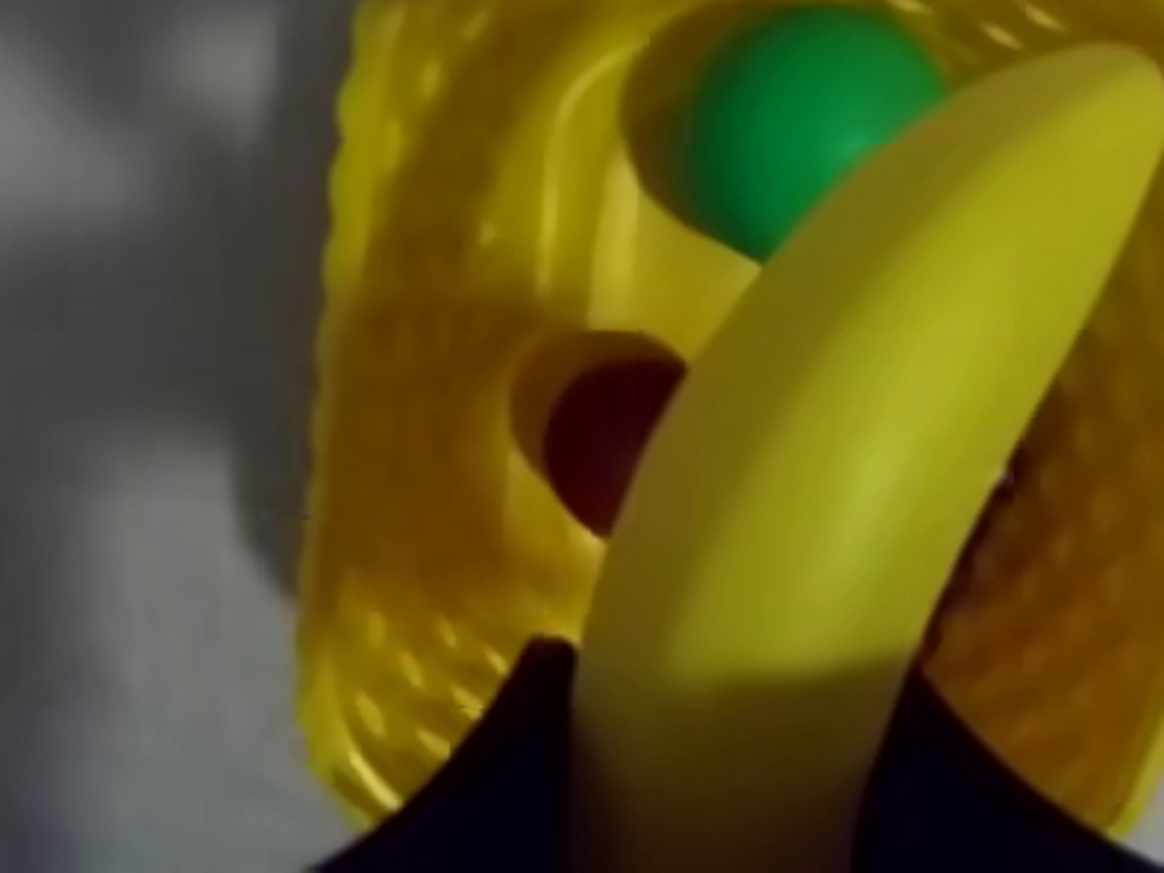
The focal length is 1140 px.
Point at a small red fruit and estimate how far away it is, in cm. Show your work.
Pixel: (615, 421)
Endpoints: (562, 505), (634, 350)
Apparent size = √((634 − 562)² + (505 − 350)²) = 171 px
Physical size ≈ 4.3 cm
Depth = focal length × physical size / apparent size = 1140 × 4.3 / 171 = 28.7 cm
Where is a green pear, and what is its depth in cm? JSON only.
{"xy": [800, 116], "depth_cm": 25.1}
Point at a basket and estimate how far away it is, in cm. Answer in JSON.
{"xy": [401, 210], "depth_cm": 23.1}
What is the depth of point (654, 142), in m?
0.282
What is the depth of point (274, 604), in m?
0.325
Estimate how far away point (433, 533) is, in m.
0.266
